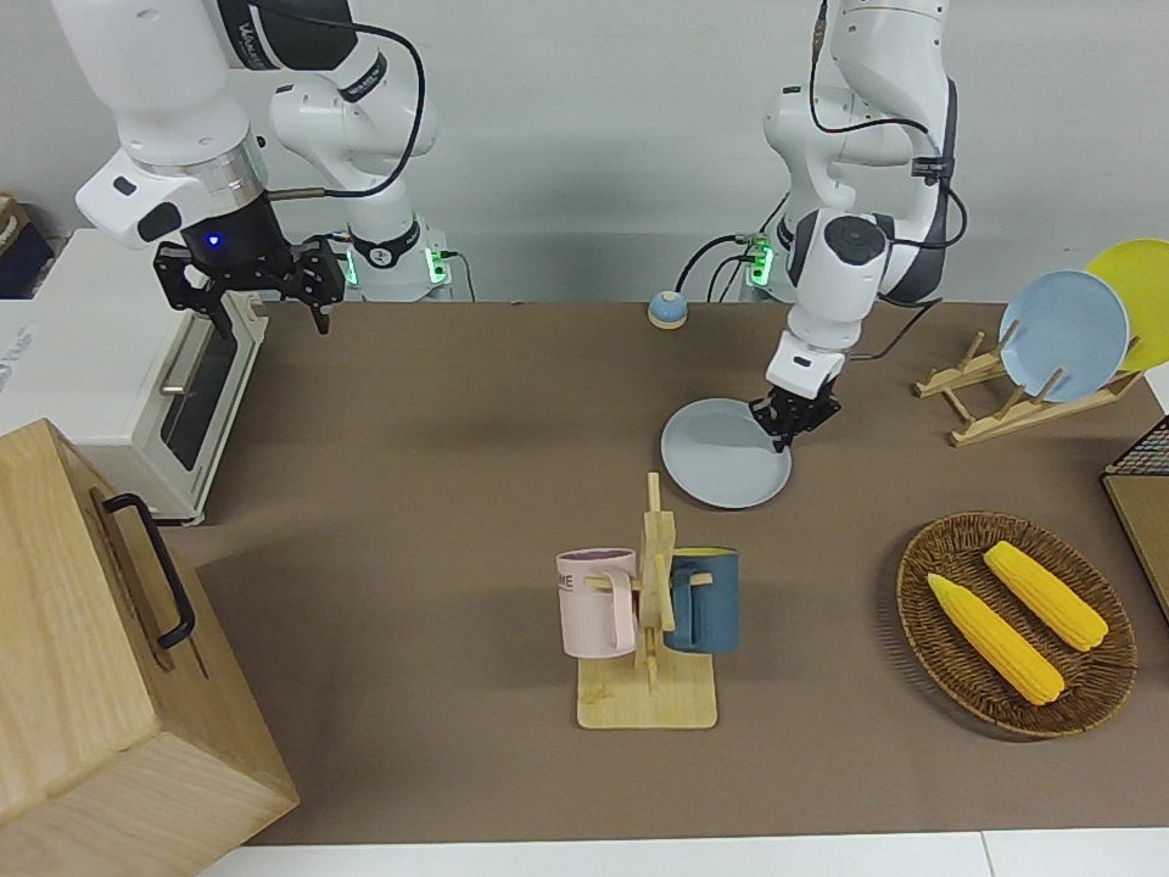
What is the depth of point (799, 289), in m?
0.86
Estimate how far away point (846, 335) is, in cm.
88.0
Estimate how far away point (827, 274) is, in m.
0.82
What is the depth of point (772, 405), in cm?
99.0
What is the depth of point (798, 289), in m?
0.87
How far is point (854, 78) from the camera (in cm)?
86.1
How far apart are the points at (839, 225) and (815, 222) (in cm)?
7.7
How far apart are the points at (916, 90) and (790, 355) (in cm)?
32.0
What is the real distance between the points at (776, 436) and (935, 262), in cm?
30.3
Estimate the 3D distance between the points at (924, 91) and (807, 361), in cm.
32.2
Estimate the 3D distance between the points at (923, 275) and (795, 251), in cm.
15.2
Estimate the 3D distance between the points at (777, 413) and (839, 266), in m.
0.25
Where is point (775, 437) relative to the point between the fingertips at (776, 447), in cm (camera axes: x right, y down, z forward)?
-0.9, -1.4, -3.2
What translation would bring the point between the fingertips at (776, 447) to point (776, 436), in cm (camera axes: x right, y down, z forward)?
-0.9, -1.6, -4.2
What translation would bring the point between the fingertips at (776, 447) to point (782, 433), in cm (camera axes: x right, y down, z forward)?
-0.2, -2.1, -4.6
